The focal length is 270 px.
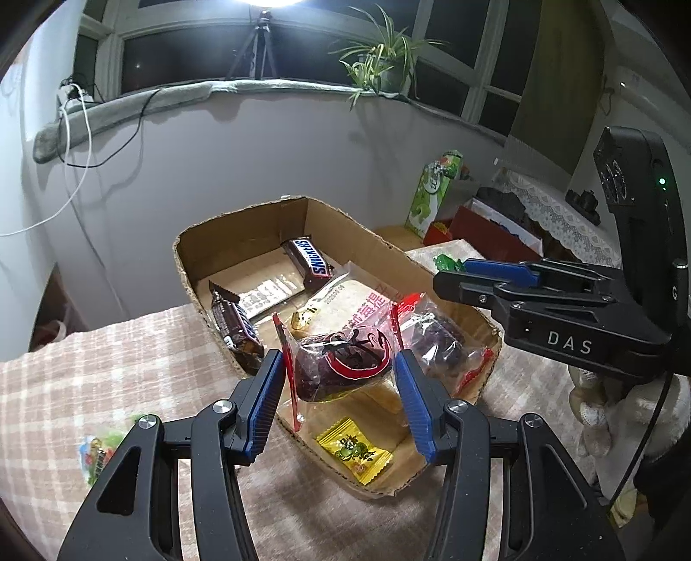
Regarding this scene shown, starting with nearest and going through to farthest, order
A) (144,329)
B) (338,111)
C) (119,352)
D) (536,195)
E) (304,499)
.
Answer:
(304,499), (119,352), (144,329), (338,111), (536,195)

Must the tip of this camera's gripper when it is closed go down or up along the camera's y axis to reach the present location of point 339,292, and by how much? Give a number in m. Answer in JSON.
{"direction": "up", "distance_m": 0.031}

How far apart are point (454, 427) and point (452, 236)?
2.521ft

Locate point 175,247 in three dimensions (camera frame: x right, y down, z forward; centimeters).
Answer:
(-13.6, -3.3, 18.8)

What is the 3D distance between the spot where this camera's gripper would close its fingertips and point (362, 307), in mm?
72

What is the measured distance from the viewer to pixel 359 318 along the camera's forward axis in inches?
7.52

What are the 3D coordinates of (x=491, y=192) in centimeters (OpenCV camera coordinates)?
(59.5, -37.5, 88.4)

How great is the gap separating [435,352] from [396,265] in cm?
10.5

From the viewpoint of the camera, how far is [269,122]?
46.5 centimetres

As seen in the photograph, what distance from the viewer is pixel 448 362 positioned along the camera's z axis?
15.7cm

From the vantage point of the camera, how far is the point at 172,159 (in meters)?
0.409

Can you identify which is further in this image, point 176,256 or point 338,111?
point 338,111

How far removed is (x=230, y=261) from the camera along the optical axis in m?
0.261

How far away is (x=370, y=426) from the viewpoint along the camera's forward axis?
17.0cm

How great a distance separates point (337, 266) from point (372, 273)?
0.045 meters

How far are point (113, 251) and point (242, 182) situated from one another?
0.351m

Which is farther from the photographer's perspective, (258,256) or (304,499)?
(258,256)

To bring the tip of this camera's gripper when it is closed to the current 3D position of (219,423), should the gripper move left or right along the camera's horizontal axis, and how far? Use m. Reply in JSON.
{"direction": "left", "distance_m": 0.034}

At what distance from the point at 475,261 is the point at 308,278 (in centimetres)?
15.0

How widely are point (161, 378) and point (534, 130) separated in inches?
55.20

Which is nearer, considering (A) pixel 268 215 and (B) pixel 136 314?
(A) pixel 268 215

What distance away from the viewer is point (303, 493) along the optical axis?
0.132 m

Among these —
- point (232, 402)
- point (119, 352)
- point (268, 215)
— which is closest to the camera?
point (232, 402)

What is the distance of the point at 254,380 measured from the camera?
0.085m

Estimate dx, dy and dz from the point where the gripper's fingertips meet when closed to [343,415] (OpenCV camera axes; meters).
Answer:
(0.002, 0.057, 0.043)

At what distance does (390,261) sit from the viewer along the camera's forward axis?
24.5 cm

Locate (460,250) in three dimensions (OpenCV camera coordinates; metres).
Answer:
(0.183, -0.056, 0.378)
